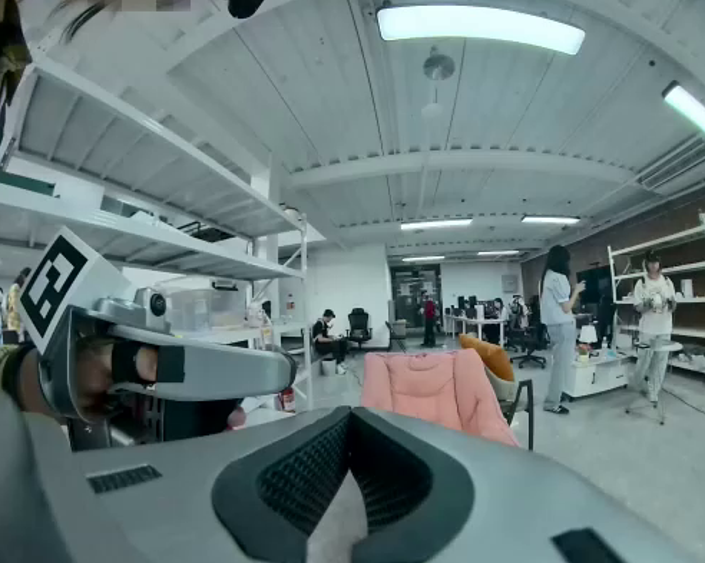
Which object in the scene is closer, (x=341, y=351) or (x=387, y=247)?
(x=341, y=351)

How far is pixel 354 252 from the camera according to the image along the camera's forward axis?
5205 mm

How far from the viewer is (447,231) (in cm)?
461.4

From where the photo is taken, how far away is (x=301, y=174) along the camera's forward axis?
103.13 inches

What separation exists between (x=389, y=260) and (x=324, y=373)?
322.1 cm

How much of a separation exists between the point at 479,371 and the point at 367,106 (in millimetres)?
2277

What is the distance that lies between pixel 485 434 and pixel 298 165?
3.075m

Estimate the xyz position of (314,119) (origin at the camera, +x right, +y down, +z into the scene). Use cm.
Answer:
(-37.0, -159.9, 183.5)

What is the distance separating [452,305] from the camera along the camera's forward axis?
5.154 meters

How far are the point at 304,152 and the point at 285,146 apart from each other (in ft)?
0.755

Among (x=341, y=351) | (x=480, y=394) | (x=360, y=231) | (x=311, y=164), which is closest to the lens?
(x=480, y=394)

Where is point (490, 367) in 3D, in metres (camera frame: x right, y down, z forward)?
(0.855, 0.522, 1.131)

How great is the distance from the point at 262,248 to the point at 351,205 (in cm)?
211.9

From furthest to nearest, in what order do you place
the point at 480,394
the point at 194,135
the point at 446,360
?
the point at 194,135 > the point at 446,360 > the point at 480,394

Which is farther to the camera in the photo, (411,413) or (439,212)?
(439,212)

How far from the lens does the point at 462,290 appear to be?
5.132 meters

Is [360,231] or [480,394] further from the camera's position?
[360,231]

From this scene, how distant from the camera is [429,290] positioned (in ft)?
17.069

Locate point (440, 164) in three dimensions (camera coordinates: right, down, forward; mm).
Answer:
(1035, -1398, 2279)

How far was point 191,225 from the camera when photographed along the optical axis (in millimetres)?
4887

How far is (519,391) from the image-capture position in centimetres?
102.1

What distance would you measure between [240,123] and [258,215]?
1.086 metres

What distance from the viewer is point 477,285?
506.6 centimetres
